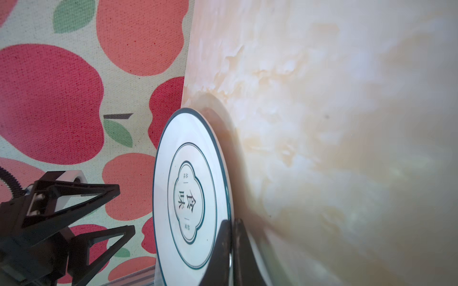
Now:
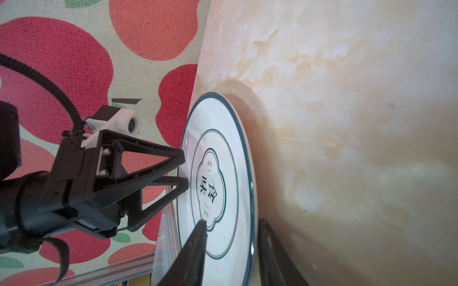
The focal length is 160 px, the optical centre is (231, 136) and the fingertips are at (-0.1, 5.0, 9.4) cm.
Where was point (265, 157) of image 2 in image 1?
[239, 165]
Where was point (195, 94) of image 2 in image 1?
[183, 105]
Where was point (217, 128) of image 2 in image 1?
[193, 141]
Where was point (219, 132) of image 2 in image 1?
[195, 144]
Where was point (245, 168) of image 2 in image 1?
[220, 176]
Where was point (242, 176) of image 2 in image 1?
[218, 184]
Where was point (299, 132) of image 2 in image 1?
[263, 142]
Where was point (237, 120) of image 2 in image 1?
[211, 132]
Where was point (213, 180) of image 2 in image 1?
[190, 189]
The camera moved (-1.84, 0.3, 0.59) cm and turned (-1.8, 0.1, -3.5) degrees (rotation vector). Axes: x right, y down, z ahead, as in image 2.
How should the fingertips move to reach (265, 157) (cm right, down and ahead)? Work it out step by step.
In image 1: (239, 165)
Lens distortion: small
Without the rotation = (239, 165) rotated by (1.8, -0.1, 3.5) degrees = (237, 160)
Parallax in x = 237 − 265 = -28 px
Pixels from centre = 237 − 231 = 6 px
Depth = (focal length × move right − pixels from centre × move ahead) / parallax = (160 × (-1.84) − 6 × 0.59) / (-28) = (-294.4 − 3.54) / (-28) = -297.94 / (-28) = 10.6 cm
Right of the camera = (x − centre x) × depth / focal length = (265 − 231) × 10.6 / 160 = 2.3 cm
Down from the camera = (y − centre y) × depth / focal length = (157 − 136) × 10.6 / 160 = 1.4 cm
From the fingertips = (right, down, depth) − fingertips = (2.3, 1.4, 10.6) − (-0.1, 5.0, 9.4) = (2.4, -3.6, 1.2) cm
Between the fingers? no
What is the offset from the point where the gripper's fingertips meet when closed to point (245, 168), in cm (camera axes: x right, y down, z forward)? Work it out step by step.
In image 1: (220, 176)
Lens distortion: small
Without the rotation = (220, 176) rotated by (1.8, -0.1, 3.5) degrees = (218, 170)
Parallax in x = 218 − 245 = -27 px
Pixels from centre = 218 − 231 = -13 px
Depth = (focal length × move right − pixels from centre × move ahead) / parallax = (160 × (-1.84) − (-13) × 0.59) / (-27) = (-294.4 − (-7.67)) / (-27) = -286.73 / (-27) = 10.6 cm
Right of the camera = (x − centre x) × depth / focal length = (245 − 231) × 10.6 / 160 = 0.9 cm
Down from the camera = (y − centre y) × depth / focal length = (168 − 136) × 10.6 / 160 = 2.1 cm
From the fingertips = (right, down, depth) − fingertips = (0.9, 2.1, 10.6) − (-0.1, 5.0, 9.4) = (1.0, -2.9, 1.2) cm
Between the fingers? no
